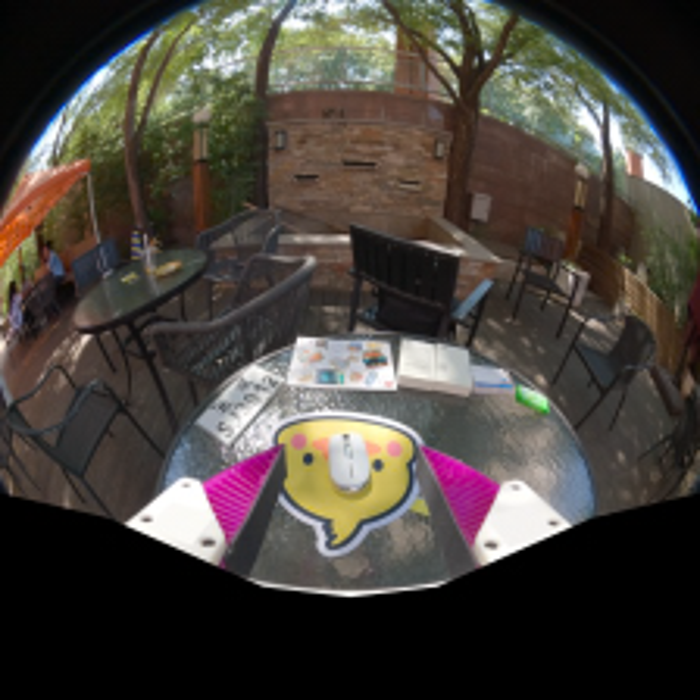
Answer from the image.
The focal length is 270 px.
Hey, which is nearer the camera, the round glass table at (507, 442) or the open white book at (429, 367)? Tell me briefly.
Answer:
Closer: the round glass table
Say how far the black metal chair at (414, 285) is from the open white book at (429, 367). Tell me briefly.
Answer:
Straight line: 56.4 cm.
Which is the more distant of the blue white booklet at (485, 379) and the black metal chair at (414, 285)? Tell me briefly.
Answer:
That's the black metal chair.
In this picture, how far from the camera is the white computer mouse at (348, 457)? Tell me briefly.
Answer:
Depth: 36.1 cm.
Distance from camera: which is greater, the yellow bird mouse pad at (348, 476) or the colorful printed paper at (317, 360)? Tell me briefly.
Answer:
It would be the colorful printed paper.
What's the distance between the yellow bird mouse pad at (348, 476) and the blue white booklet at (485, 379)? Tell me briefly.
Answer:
Just about 35.9 cm.
